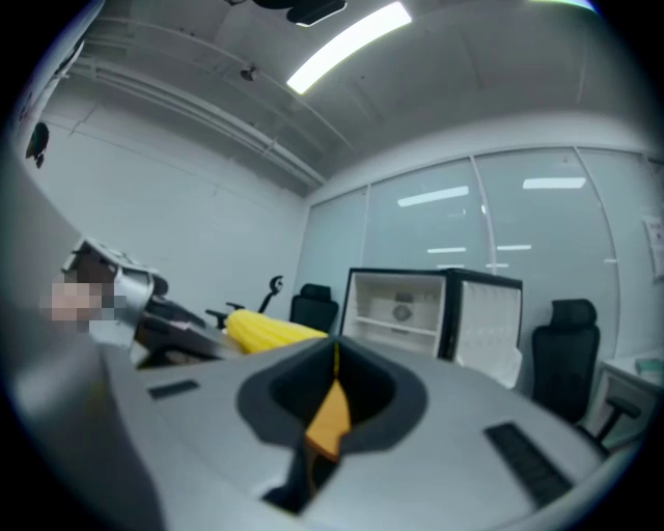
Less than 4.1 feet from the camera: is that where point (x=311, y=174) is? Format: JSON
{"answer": false}
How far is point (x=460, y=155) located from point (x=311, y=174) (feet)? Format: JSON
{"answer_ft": 6.1}
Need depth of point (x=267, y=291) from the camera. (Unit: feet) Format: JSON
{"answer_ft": 6.4}
